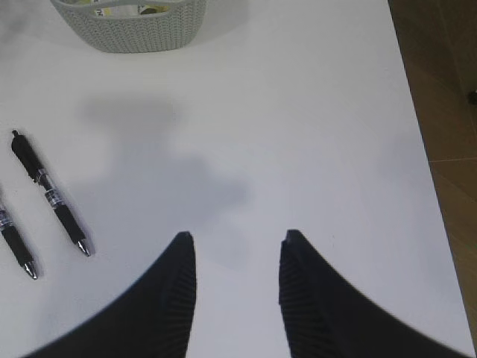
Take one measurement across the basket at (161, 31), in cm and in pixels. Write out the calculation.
Actual size ~ 12.5 cm
Edge pixels: (70, 26), (200, 26)
Apparent size = 200 - 70 = 130 px
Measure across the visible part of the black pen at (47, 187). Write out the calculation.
Actual size ~ 14.0 cm
Edge pixels: (14, 136), (90, 255)
Apparent size = sqrt((90 - 14)**2 + (255 - 136)**2) = 141 px
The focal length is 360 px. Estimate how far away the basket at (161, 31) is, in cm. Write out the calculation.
Depth = focal length * actual size / apparent size = 360 * 12.5 / 130 = 34.6 cm
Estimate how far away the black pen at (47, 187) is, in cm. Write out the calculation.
Depth = focal length * actual size / apparent size = 360 * 14.0 / 141 = 35.7 cm
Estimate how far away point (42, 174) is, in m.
0.355
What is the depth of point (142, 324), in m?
0.068
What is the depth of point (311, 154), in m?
0.392
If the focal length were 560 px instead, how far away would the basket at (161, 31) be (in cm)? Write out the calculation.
Depth = focal length * actual size / apparent size = 560 * 12.5 / 130 = 53.8 cm
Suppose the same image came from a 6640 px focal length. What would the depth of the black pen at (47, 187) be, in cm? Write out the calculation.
Depth = focal length * actual size / apparent size = 6640 * 14.0 / 141 = 659.3 cm
